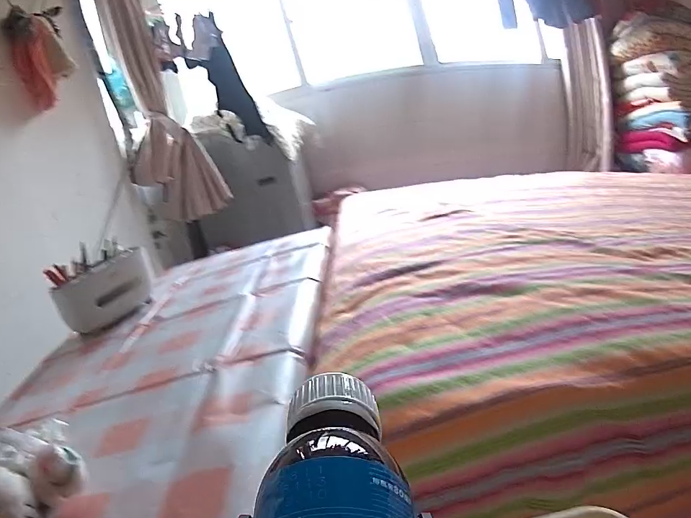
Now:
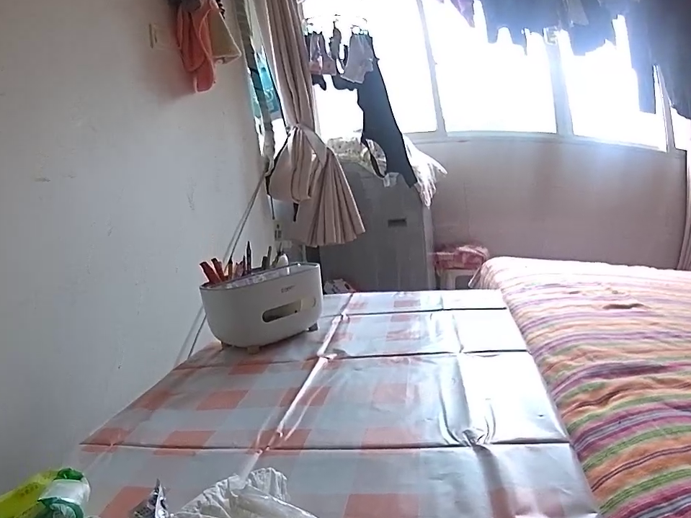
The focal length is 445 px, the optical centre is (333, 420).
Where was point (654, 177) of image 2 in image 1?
[530, 90]
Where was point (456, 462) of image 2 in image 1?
[192, 386]
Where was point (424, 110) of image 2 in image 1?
[287, 69]
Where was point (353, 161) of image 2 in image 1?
[216, 132]
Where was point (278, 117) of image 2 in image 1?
[134, 110]
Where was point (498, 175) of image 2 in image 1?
[368, 115]
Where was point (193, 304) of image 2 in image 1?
hidden
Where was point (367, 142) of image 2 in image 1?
[222, 113]
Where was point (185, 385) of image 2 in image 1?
[43, 374]
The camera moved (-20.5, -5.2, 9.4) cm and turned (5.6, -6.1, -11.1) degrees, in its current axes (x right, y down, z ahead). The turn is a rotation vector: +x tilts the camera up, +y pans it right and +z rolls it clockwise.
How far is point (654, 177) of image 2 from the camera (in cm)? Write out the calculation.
Match in image 1: (530, 90)
Lens distortion: too large to triangulate
Estimated depth ≈ 188.4 cm
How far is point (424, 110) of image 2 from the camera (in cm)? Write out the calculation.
Match in image 1: (287, 69)
Lens distortion: too large to triangulate
Estimated depth ≈ 212.4 cm
